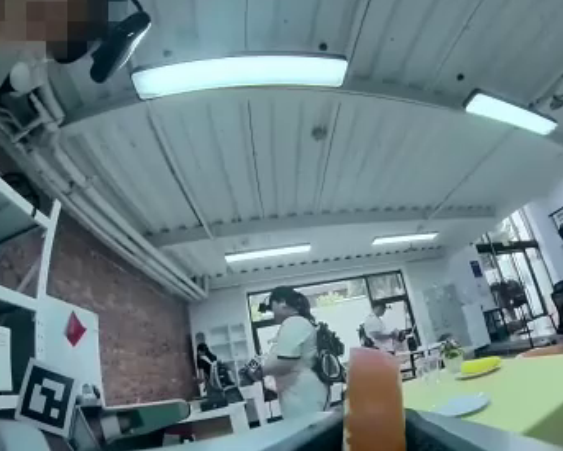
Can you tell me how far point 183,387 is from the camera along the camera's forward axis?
3.531 meters

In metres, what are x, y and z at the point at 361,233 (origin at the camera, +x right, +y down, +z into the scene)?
(1.364, 0.111, 4.192)

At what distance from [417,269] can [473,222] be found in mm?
1536

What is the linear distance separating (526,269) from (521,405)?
588.5 cm

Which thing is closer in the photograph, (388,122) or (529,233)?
(388,122)

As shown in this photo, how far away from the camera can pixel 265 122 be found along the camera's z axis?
2.256 m

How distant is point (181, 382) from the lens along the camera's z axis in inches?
140.44

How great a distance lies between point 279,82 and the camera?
5.124 ft

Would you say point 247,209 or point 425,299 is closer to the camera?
point 247,209

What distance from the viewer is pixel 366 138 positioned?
2.414 metres

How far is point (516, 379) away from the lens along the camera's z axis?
391 mm

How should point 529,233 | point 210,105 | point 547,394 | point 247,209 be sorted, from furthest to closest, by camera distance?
point 529,233, point 247,209, point 210,105, point 547,394

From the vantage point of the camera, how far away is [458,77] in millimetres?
1713

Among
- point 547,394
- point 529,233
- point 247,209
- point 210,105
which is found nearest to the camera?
point 547,394

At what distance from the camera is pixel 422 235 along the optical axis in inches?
143.98

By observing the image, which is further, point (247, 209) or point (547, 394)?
point (247, 209)

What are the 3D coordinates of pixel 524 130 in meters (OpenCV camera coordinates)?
(2.440, -1.250, 1.865)

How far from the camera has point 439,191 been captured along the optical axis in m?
3.160

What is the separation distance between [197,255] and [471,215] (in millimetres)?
4685

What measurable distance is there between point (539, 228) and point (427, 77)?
203.56 inches

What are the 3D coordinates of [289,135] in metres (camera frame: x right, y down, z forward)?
(0.048, -0.836, 2.393)

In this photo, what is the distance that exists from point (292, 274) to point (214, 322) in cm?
174.8

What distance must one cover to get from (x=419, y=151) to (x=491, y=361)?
2.506 m
